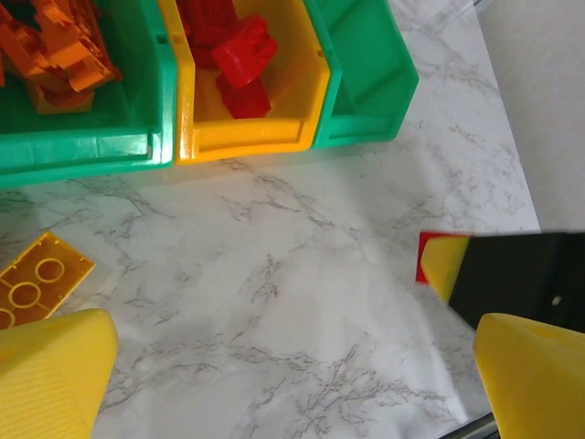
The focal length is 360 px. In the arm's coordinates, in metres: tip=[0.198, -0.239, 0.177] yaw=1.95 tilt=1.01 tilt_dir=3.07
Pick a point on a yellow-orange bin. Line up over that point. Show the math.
Yellow-orange bin: at (295, 78)
Where the gripper would land: (145, 337)
Error right in the image ≈ 0.074 m
Error up in the image ≈ 0.201 m
Image right, in the arm's axes = (cos(yaw), sin(yaw)) = (cos(1.95), sin(1.95)) = (-0.370, 0.929)
Image up, in the arm's axes = (-sin(yaw), cos(yaw)) = (-0.929, -0.370)
Move = error right * image right + error up * image up = 0.074 * (-0.370, 0.929) + 0.201 * (-0.929, -0.370) = (-0.214, -0.006) m
Target = tip + move = (0.198, -0.239) + (-0.214, -0.006) = (-0.016, -0.245) m
Length of the move = sqrt((-0.214)^2 + (-0.006)^2) = 0.214 m
Lined up before moving (within 0.02 m)? 0.214 >= 0.02, so no
